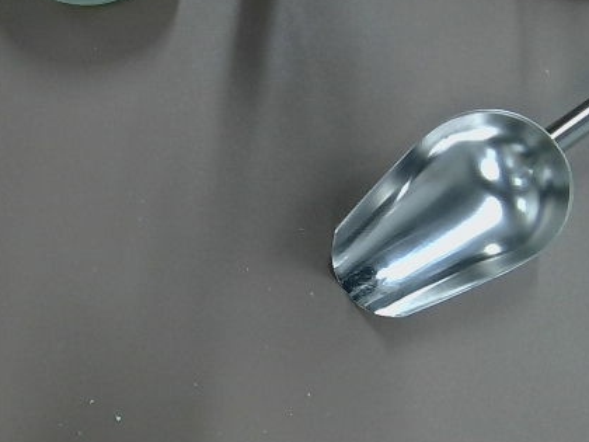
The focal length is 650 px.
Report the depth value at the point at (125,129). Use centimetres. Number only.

43.2

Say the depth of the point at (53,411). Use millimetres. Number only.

382

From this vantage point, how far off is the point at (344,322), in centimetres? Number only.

41.1

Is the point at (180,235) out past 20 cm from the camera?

Yes

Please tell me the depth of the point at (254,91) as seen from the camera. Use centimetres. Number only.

44.6

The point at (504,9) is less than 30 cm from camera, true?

No

